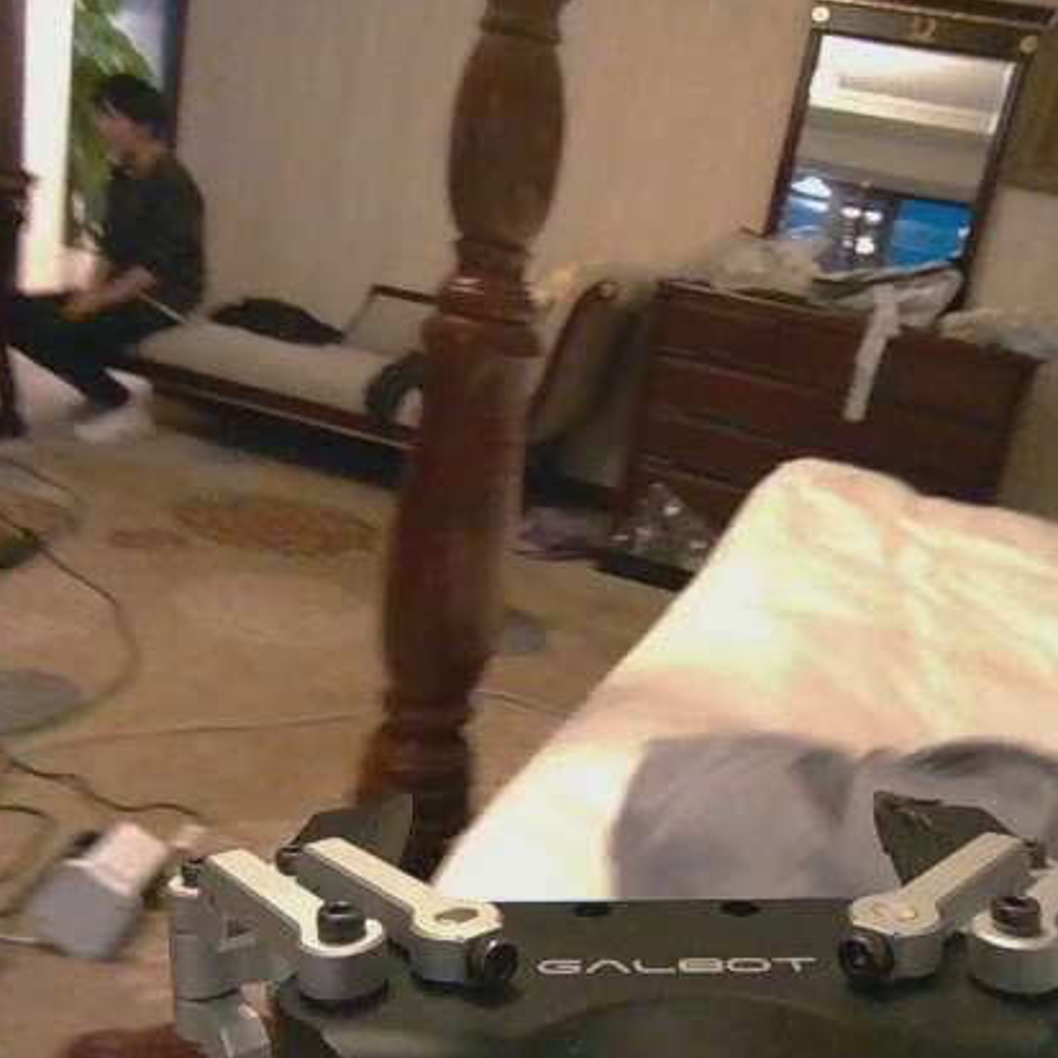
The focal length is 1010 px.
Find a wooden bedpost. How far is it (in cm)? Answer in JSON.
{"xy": [467, 393], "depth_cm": 72.6}
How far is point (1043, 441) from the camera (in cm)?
349.8
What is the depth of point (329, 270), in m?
4.048
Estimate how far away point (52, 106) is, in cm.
452.7
